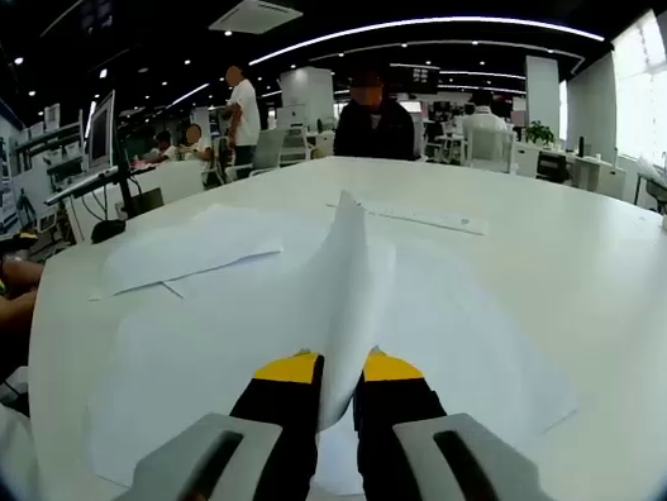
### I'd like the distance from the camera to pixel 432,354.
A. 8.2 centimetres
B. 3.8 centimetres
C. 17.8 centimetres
C.

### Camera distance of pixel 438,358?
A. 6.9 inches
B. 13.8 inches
A.

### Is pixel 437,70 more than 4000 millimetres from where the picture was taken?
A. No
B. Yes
A.

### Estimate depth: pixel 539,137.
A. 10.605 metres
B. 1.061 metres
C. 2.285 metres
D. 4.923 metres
C.

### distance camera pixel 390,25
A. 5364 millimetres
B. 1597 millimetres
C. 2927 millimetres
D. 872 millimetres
C.

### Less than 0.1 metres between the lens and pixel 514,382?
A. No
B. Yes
A.

